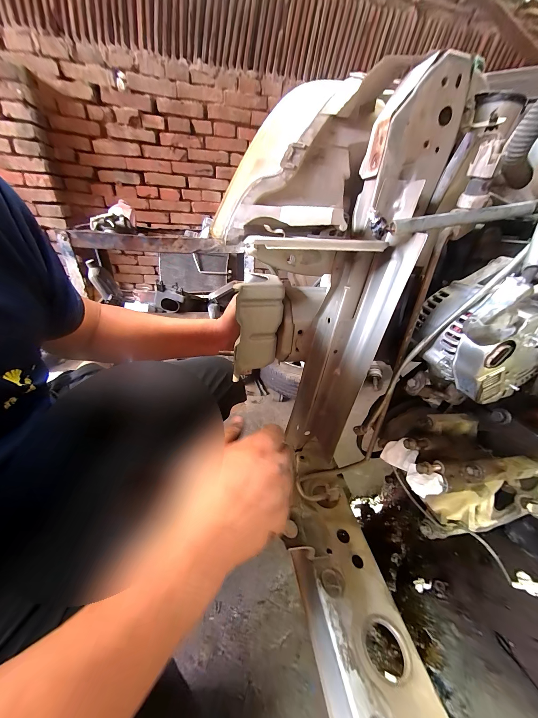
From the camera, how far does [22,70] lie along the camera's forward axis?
1.081 m

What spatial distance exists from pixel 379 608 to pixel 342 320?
33.4 cm

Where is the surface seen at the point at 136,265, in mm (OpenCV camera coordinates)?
(-856, -606, 1604)

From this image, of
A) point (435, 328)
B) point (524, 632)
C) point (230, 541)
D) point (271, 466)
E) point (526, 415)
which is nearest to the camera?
point (230, 541)

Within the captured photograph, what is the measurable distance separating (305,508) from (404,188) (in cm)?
40.7

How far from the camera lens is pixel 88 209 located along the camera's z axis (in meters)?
1.368

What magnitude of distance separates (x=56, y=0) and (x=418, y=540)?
8.193ft

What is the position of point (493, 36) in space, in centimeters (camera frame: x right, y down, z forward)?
(125.6, -180.1, 138.6)

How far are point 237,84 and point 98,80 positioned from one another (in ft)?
2.134

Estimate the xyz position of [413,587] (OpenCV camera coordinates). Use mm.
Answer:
(404, 638, 694)

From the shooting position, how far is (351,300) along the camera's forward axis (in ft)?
1.025

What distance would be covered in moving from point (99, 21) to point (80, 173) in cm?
59.5

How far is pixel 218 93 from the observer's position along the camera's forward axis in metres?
1.252

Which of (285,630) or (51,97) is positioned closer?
(285,630)

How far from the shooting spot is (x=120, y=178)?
1.362 meters

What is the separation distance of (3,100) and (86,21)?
1.617 ft

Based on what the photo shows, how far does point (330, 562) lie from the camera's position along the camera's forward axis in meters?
0.300

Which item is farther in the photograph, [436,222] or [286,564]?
[286,564]

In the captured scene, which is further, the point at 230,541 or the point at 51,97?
the point at 51,97

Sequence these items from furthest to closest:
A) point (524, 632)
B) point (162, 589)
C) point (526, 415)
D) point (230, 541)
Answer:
point (524, 632) → point (526, 415) → point (230, 541) → point (162, 589)

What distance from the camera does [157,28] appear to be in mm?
1111

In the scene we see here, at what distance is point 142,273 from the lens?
5.352 ft

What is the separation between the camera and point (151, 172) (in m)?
1.365
